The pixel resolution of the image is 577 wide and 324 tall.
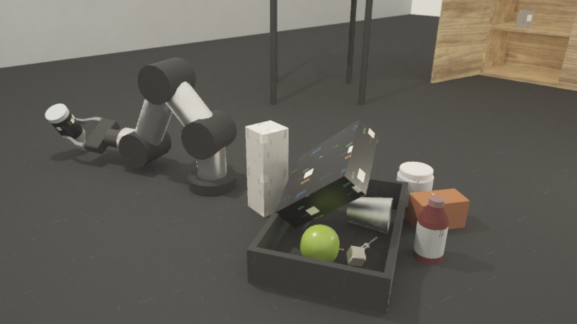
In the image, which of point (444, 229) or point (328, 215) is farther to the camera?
point (328, 215)

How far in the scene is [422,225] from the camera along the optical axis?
2.872 feet

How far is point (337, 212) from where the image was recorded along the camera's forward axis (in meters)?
1.075

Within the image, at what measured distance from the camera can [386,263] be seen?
2.539ft

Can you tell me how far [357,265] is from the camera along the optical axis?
877 mm

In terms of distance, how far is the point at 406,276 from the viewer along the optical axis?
2.825ft

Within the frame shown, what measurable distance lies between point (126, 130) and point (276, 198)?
1.683 feet

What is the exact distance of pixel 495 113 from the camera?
1820mm

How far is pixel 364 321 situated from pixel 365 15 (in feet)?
4.406

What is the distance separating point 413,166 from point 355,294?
437 millimetres

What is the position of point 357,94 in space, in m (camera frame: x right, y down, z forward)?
(0.322, -0.313, 2.064)

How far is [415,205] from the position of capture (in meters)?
1.001

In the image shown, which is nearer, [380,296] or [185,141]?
[380,296]

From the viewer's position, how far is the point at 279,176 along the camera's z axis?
104.2cm

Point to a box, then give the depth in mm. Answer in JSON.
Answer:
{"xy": [329, 175], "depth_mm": 843}

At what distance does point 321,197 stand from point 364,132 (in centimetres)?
16.5

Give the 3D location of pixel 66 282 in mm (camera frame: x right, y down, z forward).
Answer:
(-419, 228, 836)

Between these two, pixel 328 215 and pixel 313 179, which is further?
pixel 328 215

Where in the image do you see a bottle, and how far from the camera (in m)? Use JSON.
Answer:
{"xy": [65, 123], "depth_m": 1.291}
